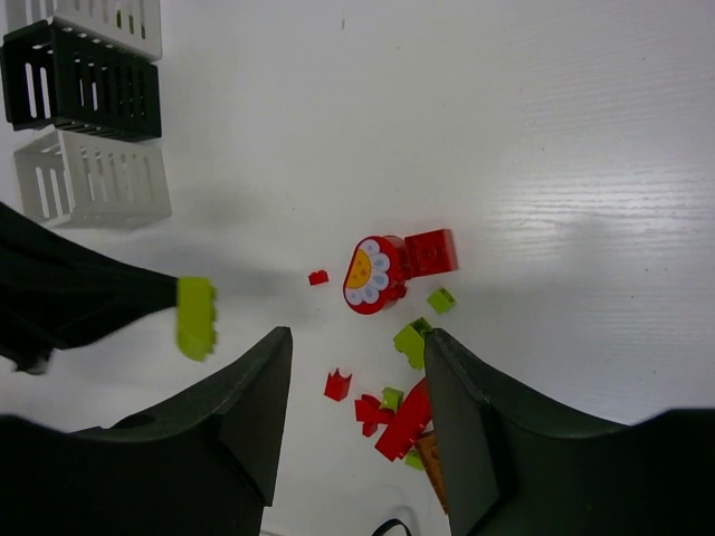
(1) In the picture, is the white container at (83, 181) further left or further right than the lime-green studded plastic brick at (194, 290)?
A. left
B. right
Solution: A.
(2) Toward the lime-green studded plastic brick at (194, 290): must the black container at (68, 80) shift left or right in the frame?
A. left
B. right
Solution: B.
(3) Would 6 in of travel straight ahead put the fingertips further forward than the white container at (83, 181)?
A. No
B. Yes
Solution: A.
